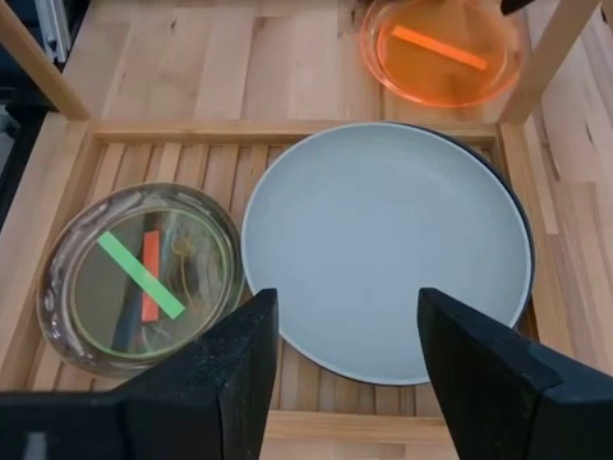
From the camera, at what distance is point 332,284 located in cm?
30.1

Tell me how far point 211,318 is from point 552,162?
0.32 meters

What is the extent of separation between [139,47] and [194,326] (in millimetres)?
321

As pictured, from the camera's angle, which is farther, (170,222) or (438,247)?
(170,222)

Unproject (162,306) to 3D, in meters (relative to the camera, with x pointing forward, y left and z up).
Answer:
(0.312, 0.108, -0.057)

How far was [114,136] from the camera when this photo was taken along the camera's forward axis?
0.38 metres

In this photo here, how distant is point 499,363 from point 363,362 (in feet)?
0.65

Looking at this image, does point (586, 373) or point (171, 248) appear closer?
point (586, 373)

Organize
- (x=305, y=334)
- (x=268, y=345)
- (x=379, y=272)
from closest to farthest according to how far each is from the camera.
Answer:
(x=268, y=345)
(x=305, y=334)
(x=379, y=272)

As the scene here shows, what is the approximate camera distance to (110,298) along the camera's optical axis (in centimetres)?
31.7

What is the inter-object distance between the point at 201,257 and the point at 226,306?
0.05 m

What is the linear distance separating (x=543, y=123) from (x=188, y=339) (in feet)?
1.19

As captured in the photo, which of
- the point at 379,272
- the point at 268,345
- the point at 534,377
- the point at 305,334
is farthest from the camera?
the point at 379,272

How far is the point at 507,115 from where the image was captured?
13.39 inches

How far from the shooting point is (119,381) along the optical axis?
0.29 m

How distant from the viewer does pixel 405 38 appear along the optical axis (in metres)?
0.43

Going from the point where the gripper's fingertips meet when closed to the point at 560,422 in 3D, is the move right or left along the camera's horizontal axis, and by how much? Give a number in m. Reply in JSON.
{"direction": "right", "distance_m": 0.021}

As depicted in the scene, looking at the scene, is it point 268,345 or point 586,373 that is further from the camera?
point 268,345

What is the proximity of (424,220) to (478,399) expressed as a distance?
0.837 ft

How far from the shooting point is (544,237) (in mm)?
304

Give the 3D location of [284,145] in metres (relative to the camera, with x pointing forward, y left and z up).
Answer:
(0.379, 0.020, 0.077)

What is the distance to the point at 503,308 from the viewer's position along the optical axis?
10.42 inches

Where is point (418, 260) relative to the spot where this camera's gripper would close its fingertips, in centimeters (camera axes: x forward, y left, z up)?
(20.0, -7.1, -0.3)

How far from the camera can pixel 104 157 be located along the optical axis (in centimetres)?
38.4

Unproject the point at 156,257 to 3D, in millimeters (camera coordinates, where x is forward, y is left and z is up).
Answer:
(331, 119, -22)

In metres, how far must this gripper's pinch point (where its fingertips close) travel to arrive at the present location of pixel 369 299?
0.19

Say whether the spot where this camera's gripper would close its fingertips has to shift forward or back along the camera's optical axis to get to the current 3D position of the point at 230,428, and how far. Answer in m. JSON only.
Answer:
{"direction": "back", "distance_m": 0.045}
